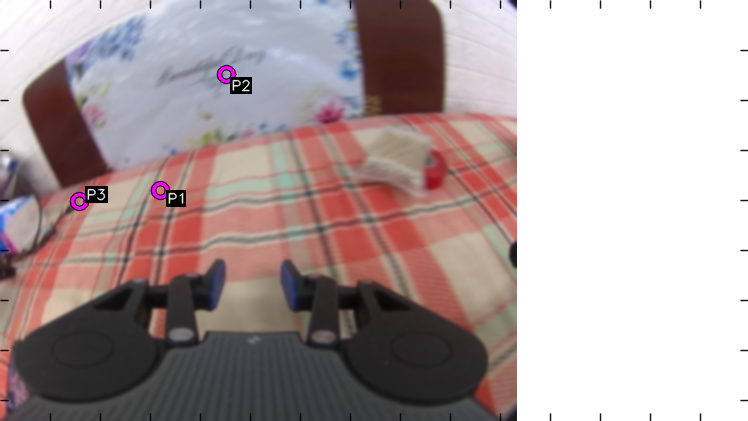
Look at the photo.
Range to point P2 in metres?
Close to 0.311m.

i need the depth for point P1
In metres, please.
I'd say 0.292m.

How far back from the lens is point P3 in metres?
Roughly 0.331m.

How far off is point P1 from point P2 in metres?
~0.190m

